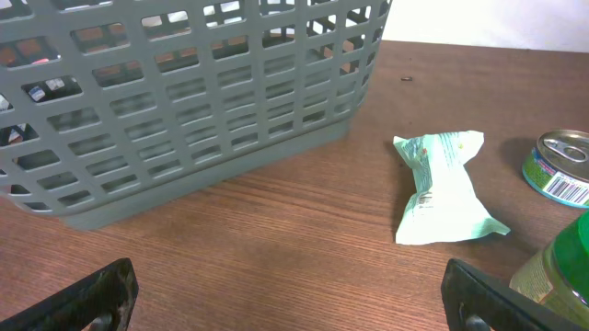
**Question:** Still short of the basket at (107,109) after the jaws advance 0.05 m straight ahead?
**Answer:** Yep.

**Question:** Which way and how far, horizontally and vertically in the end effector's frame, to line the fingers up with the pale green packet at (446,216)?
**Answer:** The alignment correction needed for the pale green packet at (446,216) in the gripper frame is 0.121 m to the right and 0.063 m down.

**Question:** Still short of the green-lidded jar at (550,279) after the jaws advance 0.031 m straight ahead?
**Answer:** Yep.

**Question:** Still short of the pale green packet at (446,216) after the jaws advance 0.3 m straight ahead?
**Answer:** Nope.

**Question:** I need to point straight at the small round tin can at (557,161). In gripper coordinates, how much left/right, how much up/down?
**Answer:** Shift 0.242 m to the right and 0.039 m down.

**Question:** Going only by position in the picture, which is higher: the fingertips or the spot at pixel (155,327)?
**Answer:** The fingertips are higher in the picture.

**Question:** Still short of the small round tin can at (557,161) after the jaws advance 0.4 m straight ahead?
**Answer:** Nope.

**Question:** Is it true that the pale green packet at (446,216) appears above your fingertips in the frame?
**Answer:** Yep.

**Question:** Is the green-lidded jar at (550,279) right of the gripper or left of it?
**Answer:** Right, that's it.

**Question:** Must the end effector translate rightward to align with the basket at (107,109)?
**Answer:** Nope.

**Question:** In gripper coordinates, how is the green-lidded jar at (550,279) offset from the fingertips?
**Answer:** Using the gripper's own axes, the move from the fingertips to the green-lidded jar at (550,279) is 0.152 m to the right, 0.063 m down and 0.059 m forward.

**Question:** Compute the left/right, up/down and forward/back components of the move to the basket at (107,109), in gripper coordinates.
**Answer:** The fingertips will meet the basket at (107,109) after a gripper-frame move of 0.122 m to the left, 0.023 m up and 0.119 m forward.

